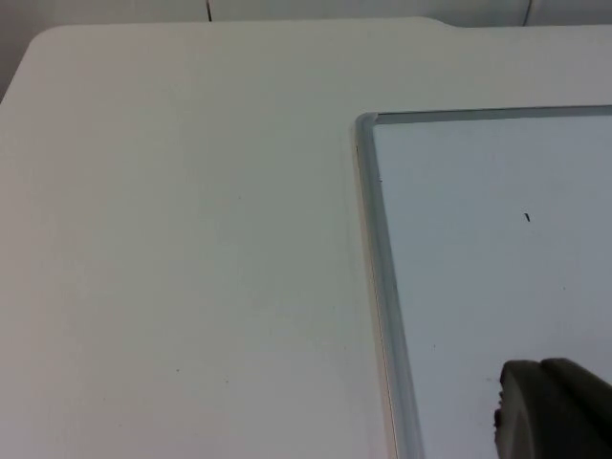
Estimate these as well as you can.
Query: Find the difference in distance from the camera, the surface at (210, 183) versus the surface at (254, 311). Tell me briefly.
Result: Depth difference is 0.090 meters.
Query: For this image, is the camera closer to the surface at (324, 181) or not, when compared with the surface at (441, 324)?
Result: no
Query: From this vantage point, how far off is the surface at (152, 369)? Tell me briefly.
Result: That's 0.415 meters.
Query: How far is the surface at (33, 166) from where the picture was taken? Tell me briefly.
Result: It's 0.545 meters away.
